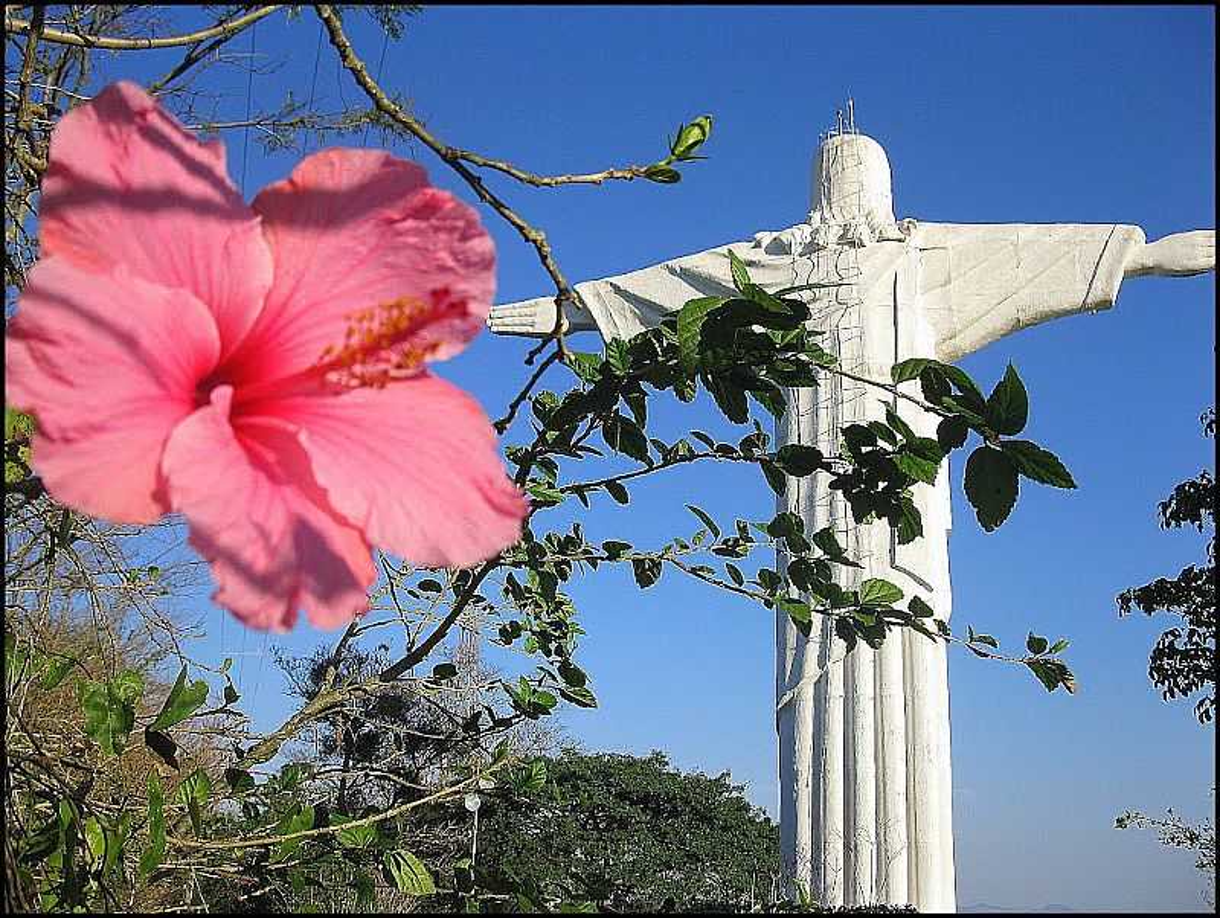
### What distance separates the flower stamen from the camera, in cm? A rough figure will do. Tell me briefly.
Estimated at 43 cm.

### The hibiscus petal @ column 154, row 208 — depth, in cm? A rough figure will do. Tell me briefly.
Close to 42 cm.

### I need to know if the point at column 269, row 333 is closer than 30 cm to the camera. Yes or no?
No

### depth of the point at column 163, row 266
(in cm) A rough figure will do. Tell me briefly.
Maybe 42 cm.

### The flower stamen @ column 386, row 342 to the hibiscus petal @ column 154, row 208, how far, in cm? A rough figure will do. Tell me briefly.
Estimated: 6 cm.

